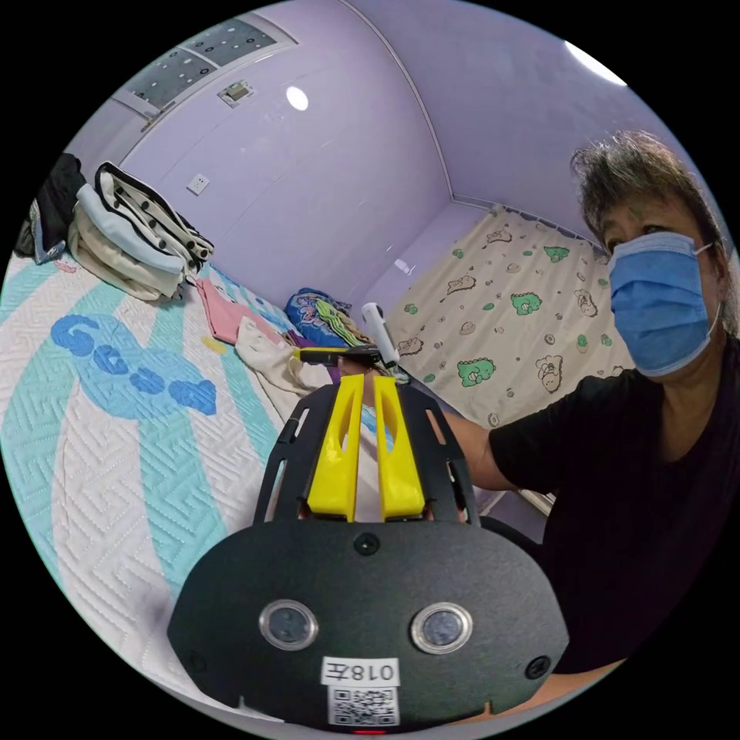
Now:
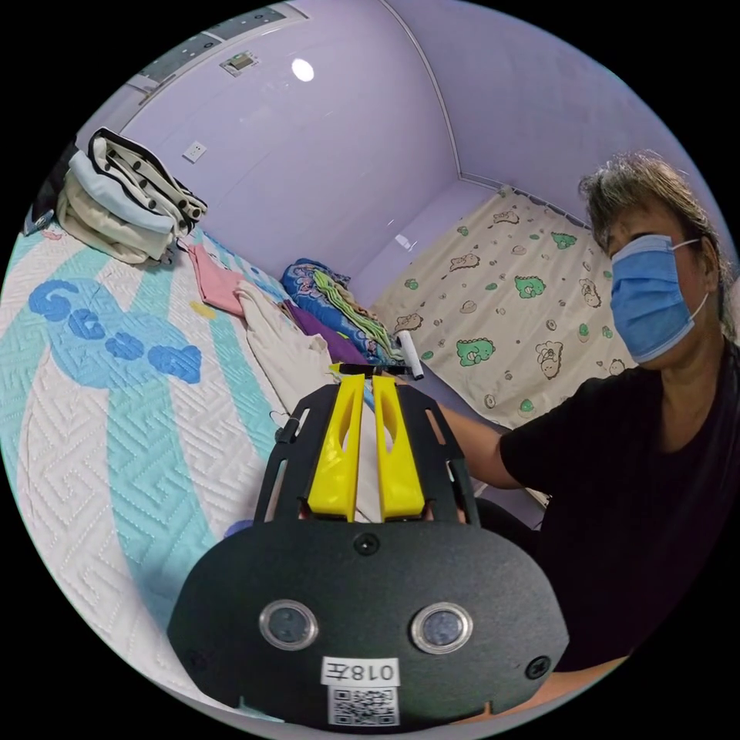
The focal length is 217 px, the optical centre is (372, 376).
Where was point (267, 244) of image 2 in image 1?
[271, 275]
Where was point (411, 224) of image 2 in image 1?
[408, 249]
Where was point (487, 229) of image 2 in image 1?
[481, 249]
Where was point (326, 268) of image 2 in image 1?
[328, 297]
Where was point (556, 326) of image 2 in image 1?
[555, 340]
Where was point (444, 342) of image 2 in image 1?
[445, 364]
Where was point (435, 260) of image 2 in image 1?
[433, 284]
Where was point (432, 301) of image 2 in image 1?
[431, 325]
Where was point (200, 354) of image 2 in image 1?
[215, 388]
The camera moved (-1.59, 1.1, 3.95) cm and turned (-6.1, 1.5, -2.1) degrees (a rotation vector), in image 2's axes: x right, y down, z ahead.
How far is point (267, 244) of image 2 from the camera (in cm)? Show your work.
Match in image 1: (271, 275)
Lens distortion: too large to triangulate
Estimated depth ≈ 140.5 cm
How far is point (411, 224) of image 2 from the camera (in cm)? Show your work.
Match in image 1: (408, 249)
Lens distortion: too large to triangulate
Estimated depth ≈ 202.5 cm
